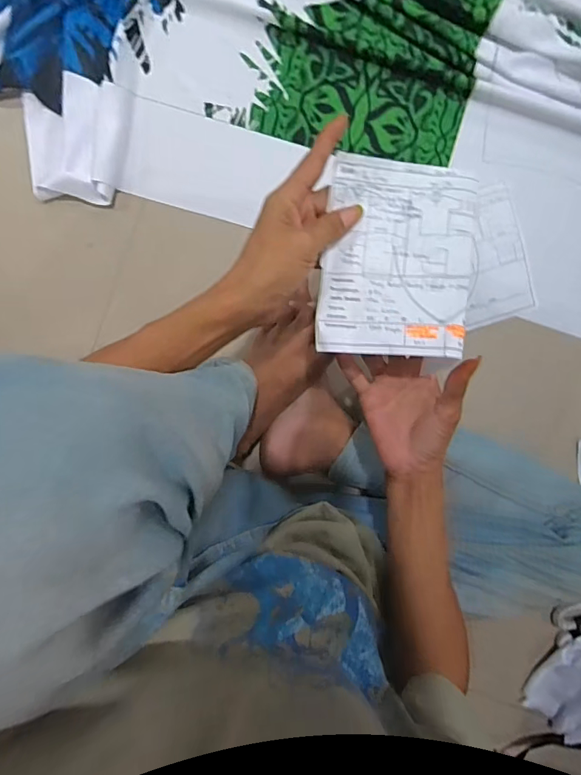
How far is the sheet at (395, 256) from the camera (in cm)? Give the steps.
Edges: (398, 161), (398, 356)
Physical span ≈ 15.5 cm
Span in the image = 356 − 161 = 195 px
Focal length ≈ 450 px
Distance from the camera = focal length × physical span ÷ span in the image = 450 × 15.5 ÷ 195 = 35.8 cm
